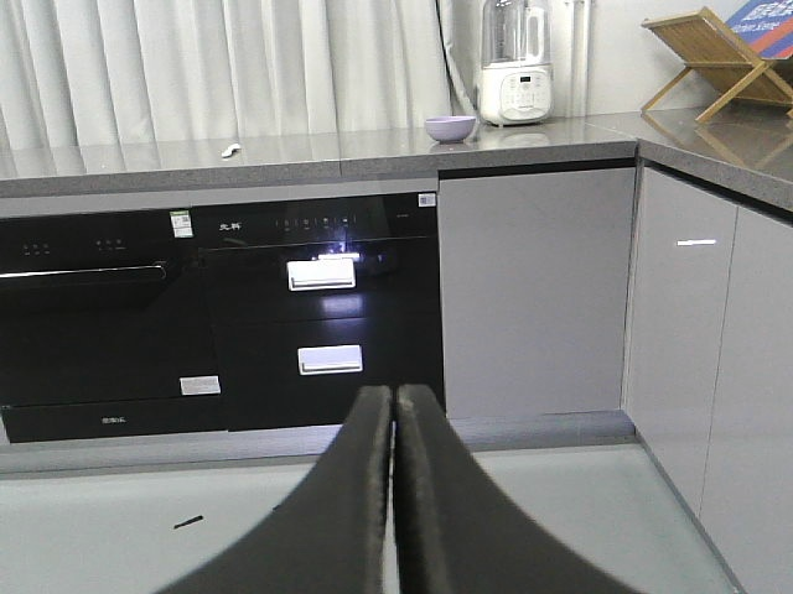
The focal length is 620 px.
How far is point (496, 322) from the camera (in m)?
1.553
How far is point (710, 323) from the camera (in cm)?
116.2
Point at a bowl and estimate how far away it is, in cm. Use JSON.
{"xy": [447, 129], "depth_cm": 156.1}
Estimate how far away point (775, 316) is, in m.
0.953
